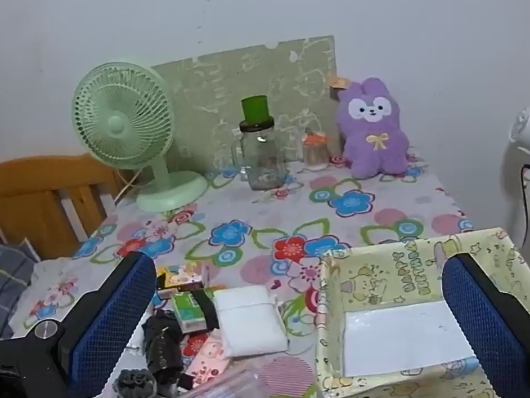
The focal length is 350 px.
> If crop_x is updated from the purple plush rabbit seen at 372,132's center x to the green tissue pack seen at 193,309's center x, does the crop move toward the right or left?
left
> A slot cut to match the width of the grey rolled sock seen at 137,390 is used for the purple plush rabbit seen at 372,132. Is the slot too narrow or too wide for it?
too narrow
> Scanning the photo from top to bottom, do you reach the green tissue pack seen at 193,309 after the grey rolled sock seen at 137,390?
no
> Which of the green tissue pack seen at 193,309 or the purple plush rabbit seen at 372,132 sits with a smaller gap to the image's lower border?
the green tissue pack
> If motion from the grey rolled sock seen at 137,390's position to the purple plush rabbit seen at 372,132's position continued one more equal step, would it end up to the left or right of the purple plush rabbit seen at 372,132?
right
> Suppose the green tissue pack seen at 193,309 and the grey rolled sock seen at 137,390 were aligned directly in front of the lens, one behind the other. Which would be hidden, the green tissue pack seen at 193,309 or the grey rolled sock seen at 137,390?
the green tissue pack
